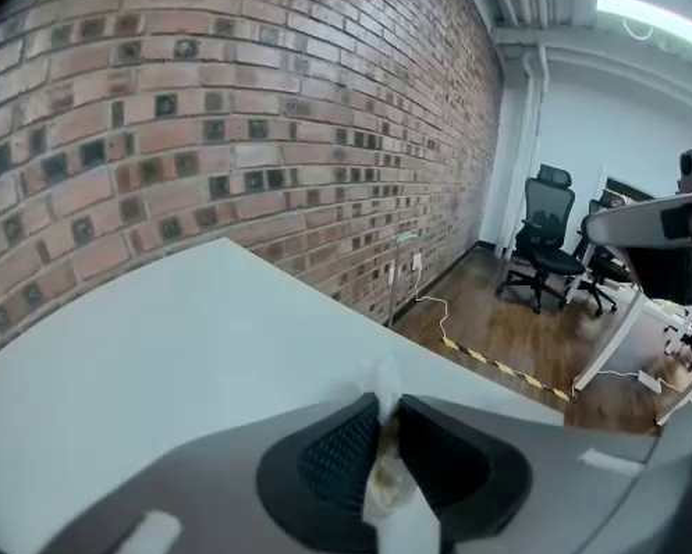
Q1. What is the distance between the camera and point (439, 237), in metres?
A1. Approx. 1.39 metres.

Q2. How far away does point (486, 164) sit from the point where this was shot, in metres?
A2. Approx. 1.84 metres.

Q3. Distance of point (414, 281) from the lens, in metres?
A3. Approx. 1.31 metres.

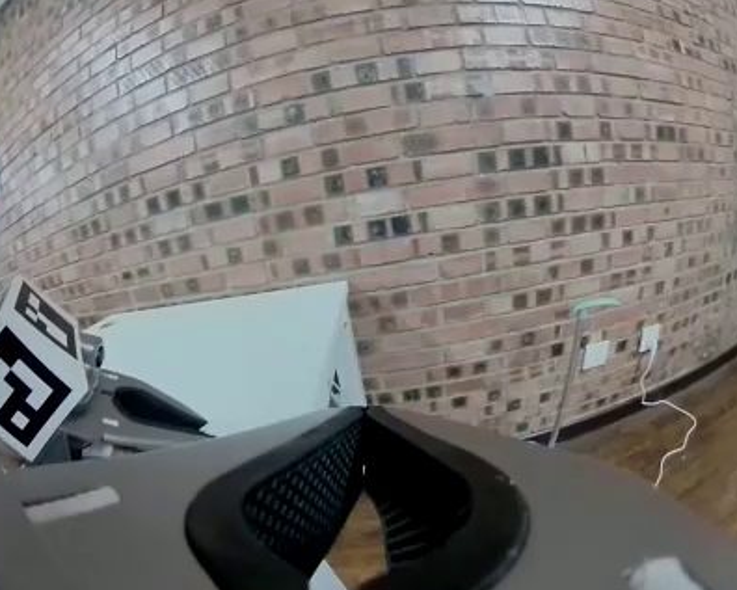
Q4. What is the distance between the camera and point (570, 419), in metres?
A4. Approx. 0.86 metres.

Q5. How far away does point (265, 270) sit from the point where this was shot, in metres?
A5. Approx. 0.68 metres.

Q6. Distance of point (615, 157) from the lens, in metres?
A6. Approx. 0.55 metres.

